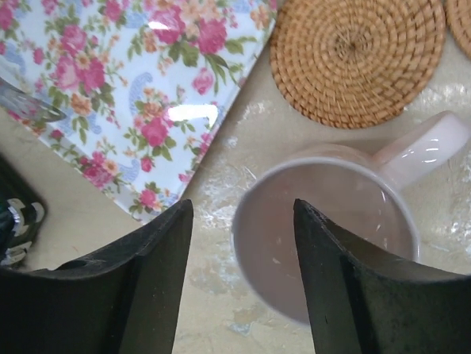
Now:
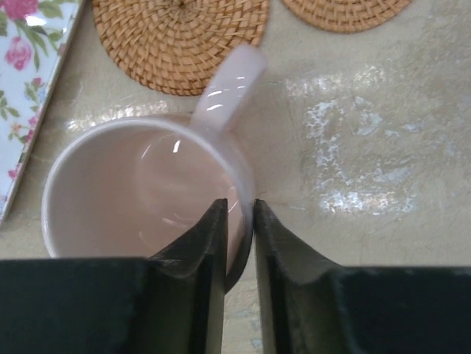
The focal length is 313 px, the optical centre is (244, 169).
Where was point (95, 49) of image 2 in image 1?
[266, 81]
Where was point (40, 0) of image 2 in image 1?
[227, 39]
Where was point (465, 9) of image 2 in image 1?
out of view
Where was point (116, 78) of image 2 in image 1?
[280, 108]
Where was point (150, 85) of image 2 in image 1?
[311, 116]
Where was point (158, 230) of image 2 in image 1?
hidden
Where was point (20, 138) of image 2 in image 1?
[192, 149]
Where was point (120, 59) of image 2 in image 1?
[287, 91]
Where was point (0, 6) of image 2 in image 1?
[195, 43]
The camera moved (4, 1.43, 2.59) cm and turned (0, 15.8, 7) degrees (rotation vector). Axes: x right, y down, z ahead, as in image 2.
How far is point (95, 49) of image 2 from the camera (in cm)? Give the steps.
Match in image 1: (266, 81)
Lens distortion: small
Without the rotation = (266, 81) rotated by (0, -15.8, -7) degrees = (168, 82)
Shift in x = 168 - 95 = 73 px
Pixels from centre = 168 - 244 = -76 px
Depth = (focal length · move right - pixels from centre · move ahead) / shift = (313 · 4 - (-76) · 2.59) / 73 = (1252 - (-196.84)) / 73 = 1448.84 / 73 = 19.8 cm
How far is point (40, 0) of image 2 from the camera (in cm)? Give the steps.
Match in image 1: (227, 39)
Lens distortion: small
Without the rotation = (227, 39) rotated by (0, -15.8, -7) degrees = (120, 40)
Shift in x = 120 - 40 = 80 px
Pixels from centre = 120 - 244 = -124 px
Depth = (focal length · move right - pixels from centre · move ahead) / shift = (313 · 4 - (-124) · 2.59) / 80 = (1252 - (-321.16)) / 80 = 1573.16 / 80 = 19.7 cm
